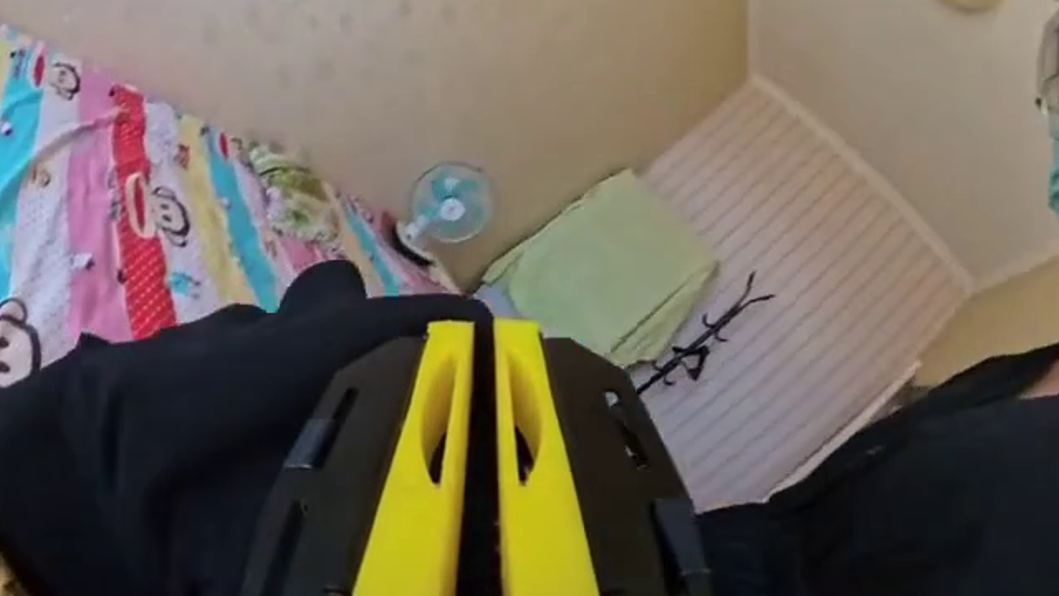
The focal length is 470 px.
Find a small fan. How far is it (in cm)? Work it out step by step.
Pixel: (447, 206)
Edge pixels: (426, 172), (459, 243)
Size in pixels = √((459 - 426)² + (243 - 172)²) = 78 px
Actual size ≈ 33.4 cm
Depth = focal length · actual size / size in pixels = 470 · 33.4 / 78 = 201.3 cm
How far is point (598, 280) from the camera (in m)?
2.74
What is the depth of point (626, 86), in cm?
236.7
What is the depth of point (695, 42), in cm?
234.3
